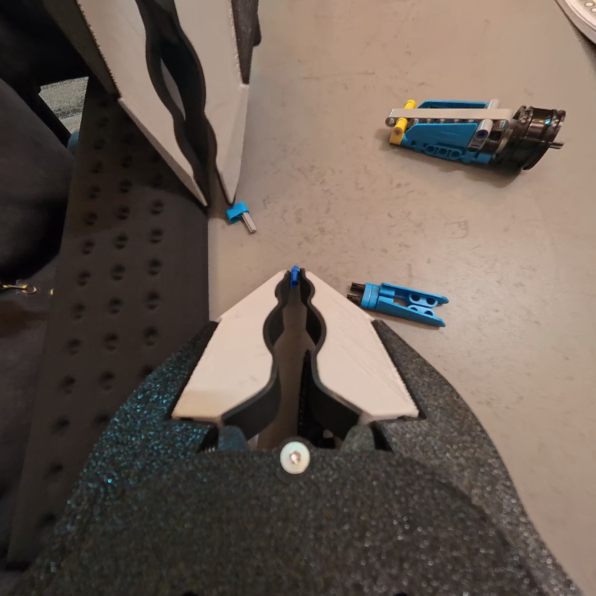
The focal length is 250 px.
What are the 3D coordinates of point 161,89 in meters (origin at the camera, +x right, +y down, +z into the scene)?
(-0.073, -0.111, 0.133)

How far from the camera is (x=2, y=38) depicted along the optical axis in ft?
0.657

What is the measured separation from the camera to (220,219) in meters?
0.181

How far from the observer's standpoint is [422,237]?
0.160 m

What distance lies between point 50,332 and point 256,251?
13.3cm

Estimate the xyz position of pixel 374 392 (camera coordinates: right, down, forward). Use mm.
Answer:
(21, 26, 69)

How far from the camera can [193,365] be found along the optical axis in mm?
77

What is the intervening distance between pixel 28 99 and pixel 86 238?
214mm

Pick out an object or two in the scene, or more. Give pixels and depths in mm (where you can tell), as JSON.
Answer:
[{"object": "small dark-blue pin", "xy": [294, 276]}, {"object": "bigger blue-and-black assembly", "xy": [477, 135], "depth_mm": 150}, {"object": "table", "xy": [354, 225], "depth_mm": 167}]

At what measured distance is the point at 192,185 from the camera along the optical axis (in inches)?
6.09

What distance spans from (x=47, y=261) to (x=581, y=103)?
41.7 centimetres

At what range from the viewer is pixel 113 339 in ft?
0.473

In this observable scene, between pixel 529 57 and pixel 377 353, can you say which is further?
pixel 529 57

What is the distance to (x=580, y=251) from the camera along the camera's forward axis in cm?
14.5

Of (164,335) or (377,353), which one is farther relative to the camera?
(164,335)

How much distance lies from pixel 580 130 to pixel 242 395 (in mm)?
262

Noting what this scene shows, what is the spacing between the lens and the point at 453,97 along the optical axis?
0.184m

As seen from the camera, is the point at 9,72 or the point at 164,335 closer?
the point at 164,335
